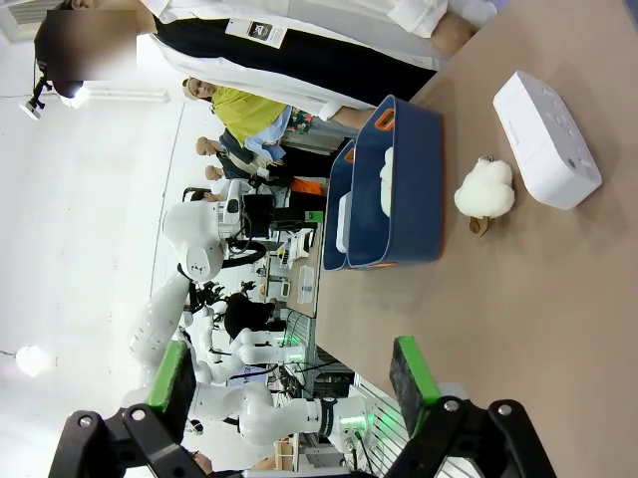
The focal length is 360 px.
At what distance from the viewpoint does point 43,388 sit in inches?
132.50

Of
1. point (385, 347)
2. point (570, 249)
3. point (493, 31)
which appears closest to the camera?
point (570, 249)

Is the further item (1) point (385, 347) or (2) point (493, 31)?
(1) point (385, 347)

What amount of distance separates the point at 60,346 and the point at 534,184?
4.973 m

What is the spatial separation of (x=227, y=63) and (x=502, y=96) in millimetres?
591

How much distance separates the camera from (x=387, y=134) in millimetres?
687

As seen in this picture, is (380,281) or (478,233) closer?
(478,233)

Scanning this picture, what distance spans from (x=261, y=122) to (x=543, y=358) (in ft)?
7.936

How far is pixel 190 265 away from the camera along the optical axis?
0.684 metres

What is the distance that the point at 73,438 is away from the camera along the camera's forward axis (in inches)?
2.72

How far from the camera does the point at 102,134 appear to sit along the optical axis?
13.916ft

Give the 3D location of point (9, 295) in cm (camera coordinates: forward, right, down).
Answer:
(339.0, -400.2, 63.3)

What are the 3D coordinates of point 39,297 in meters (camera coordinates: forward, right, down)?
(3.593, -3.575, 0.651)

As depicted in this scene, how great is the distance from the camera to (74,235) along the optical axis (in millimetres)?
3923

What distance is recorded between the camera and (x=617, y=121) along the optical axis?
23.5 cm

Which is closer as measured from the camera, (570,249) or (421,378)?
(421,378)

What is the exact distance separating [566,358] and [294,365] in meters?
2.103

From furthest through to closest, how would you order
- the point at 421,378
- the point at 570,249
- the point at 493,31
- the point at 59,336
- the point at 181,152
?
the point at 181,152
the point at 59,336
the point at 493,31
the point at 570,249
the point at 421,378

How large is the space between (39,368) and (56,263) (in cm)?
139.8

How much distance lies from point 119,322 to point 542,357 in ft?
15.400

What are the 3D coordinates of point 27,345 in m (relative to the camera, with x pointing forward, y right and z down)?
(3.394, -3.721, 1.259)

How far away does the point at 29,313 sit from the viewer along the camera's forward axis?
3489 millimetres

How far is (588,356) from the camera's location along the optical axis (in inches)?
9.95
